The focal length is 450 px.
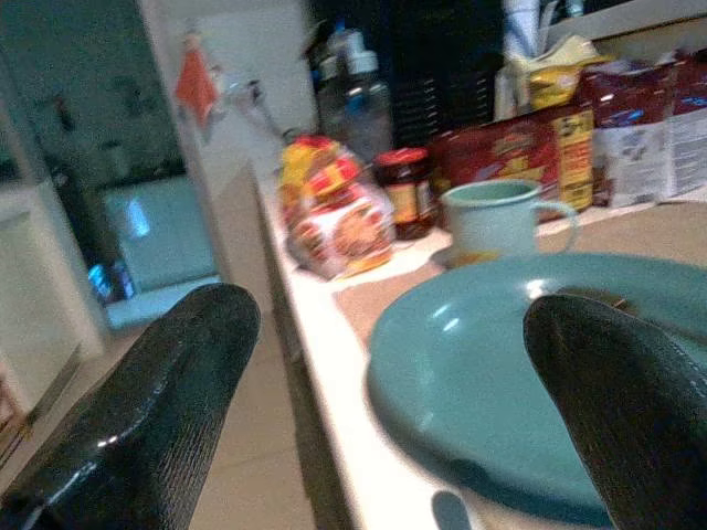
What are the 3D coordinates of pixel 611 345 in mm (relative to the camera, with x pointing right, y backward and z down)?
(42, -74, 13)

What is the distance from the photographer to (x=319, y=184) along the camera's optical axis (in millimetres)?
458

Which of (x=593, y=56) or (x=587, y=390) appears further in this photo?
(x=593, y=56)

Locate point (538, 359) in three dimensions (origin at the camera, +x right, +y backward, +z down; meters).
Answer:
(0.039, -0.097, 0.020)

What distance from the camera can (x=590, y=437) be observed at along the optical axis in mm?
80

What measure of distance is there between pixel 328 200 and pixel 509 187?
0.18 m

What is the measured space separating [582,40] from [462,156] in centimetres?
35.5

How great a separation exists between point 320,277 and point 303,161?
0.13m

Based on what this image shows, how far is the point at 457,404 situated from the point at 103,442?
22.0 cm

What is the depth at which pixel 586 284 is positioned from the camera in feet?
1.09

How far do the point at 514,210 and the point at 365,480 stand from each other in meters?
0.25

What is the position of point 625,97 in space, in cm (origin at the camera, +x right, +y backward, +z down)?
(30.3, -50.7, -19.0)

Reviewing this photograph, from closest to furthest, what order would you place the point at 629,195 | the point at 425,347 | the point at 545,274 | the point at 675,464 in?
1. the point at 675,464
2. the point at 425,347
3. the point at 545,274
4. the point at 629,195

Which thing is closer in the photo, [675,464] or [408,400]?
[675,464]

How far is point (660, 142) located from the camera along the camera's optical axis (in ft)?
1.68

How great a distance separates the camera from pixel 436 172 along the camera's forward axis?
532mm

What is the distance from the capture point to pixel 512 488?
199 mm

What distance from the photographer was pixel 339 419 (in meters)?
0.27

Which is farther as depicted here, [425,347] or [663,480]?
[425,347]

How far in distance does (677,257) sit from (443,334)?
0.24 metres

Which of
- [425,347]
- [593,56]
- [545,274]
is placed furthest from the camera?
[593,56]

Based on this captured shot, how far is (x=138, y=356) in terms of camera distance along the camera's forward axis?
0.07 meters

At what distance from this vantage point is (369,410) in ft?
0.88
